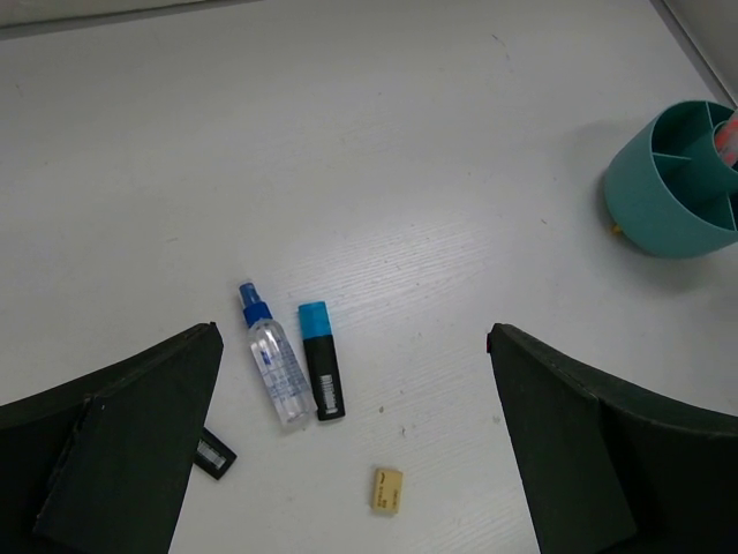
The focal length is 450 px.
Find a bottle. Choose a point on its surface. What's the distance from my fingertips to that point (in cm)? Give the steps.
Where the fingertips would meet: at (354, 332), depth ≈ 14.9 cm
Bottle: at (275, 367), depth ≈ 39.0 cm
Forward = object depth - fingertip depth = 39.0 - 14.9 = 24.1 cm
Right of the fingertips ≈ -7.8 cm
Down from the fingertips ≈ 5.6 cm
Straight-line distance = √(forward² + right² + down²) = √(24.1² + (-7.8)² + 5.6²) = 25.9 cm
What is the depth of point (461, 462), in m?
0.404
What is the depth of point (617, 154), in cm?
49.7
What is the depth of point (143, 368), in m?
0.102
